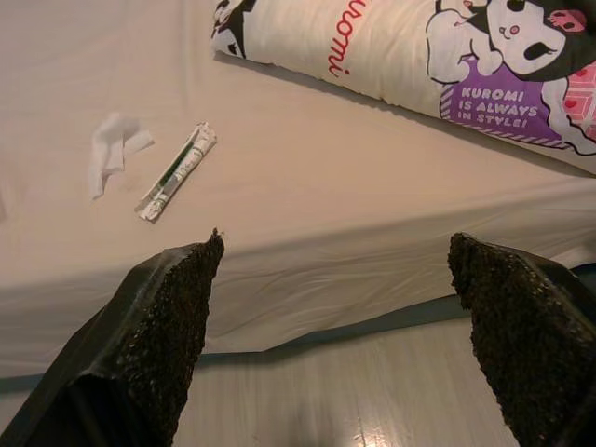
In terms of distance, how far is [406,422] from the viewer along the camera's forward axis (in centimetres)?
68.8

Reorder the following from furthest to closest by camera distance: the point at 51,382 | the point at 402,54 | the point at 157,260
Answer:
the point at 402,54
the point at 157,260
the point at 51,382

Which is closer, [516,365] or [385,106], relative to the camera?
[516,365]

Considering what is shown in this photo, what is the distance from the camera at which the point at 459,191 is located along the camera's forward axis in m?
0.42

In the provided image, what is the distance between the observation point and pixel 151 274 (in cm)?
7.7

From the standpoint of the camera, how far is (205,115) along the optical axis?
52.0 centimetres

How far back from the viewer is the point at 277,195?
441mm

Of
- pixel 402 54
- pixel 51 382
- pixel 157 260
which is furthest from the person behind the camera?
pixel 402 54

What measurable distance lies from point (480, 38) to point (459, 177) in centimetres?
14.5

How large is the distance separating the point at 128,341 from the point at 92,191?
47.5cm

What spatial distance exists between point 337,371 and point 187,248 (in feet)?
2.39

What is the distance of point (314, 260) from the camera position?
1.420 ft

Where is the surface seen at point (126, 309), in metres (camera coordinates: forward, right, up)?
(0.067, -0.031, -0.016)

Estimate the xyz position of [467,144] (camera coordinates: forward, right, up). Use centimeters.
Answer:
(43.7, 20.0, 9.0)

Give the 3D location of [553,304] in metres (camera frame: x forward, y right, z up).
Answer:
(0.067, 0.046, -0.015)

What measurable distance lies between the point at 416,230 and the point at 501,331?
0.35 meters

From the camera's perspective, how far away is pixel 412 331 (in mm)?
779

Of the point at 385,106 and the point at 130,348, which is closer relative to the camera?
the point at 130,348

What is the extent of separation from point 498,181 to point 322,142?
20.7cm

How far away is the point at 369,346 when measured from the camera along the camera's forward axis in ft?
2.53

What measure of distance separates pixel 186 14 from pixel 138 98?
0.22m

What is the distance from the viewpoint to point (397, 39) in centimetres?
41.9
